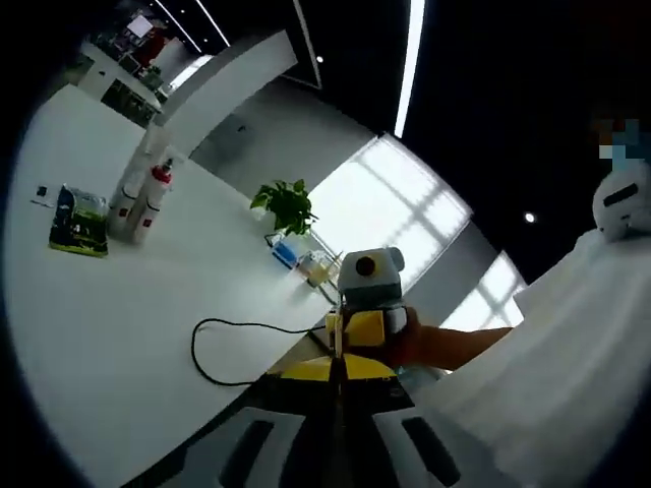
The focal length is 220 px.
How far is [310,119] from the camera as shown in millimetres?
2672

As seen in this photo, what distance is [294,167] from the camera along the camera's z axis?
2.64 metres

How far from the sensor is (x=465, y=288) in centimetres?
242.0

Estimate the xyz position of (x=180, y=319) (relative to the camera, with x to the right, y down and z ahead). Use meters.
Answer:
(-0.234, 0.094, 0.253)

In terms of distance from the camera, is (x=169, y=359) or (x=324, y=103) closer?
(x=169, y=359)

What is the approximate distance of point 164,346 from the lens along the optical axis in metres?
0.19

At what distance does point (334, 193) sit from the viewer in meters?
2.65

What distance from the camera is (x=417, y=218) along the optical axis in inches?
100.36

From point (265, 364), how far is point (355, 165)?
274.2cm

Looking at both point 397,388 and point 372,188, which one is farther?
point 372,188

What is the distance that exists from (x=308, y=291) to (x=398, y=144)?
2.58 m

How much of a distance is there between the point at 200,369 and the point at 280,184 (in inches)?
46.80

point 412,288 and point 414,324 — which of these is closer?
point 414,324

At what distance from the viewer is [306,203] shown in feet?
3.99

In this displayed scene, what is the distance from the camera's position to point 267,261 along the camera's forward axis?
0.84m

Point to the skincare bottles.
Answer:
(142, 198)

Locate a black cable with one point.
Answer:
(193,356)

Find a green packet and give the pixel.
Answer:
(79, 222)

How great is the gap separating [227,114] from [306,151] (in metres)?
1.25

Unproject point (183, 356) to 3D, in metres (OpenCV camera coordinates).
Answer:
(-0.201, 0.131, 0.210)

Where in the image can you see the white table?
(122,336)
